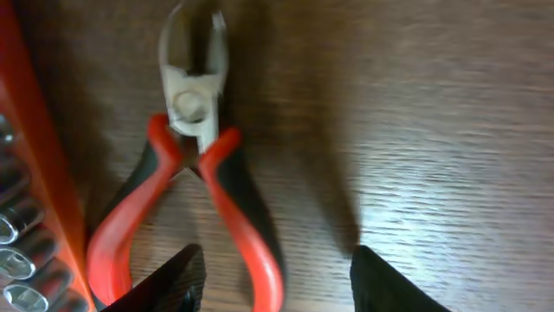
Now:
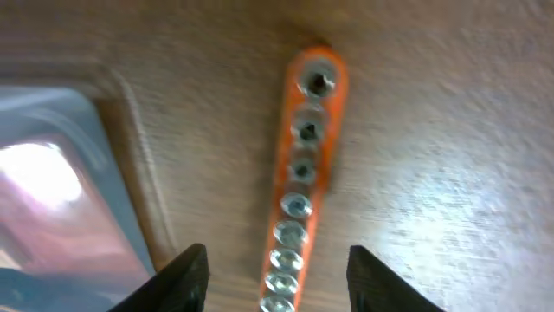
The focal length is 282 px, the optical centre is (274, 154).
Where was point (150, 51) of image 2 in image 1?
out of view
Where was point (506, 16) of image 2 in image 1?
out of view
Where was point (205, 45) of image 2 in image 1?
out of view
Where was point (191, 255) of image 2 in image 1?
on the gripper
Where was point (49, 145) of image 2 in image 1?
out of view
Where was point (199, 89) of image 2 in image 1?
out of view
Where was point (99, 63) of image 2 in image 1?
out of view
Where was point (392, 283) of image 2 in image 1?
on the gripper
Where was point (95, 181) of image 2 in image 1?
out of view
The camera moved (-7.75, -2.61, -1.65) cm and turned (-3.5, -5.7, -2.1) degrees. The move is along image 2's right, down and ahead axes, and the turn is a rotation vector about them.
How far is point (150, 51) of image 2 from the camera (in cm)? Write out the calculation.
In image 1: out of view, so can't triangulate
Depth by eye: about 9.4 cm
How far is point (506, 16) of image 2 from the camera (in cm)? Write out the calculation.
In image 1: out of view, so can't triangulate
Depth by eye: about 7.4 cm
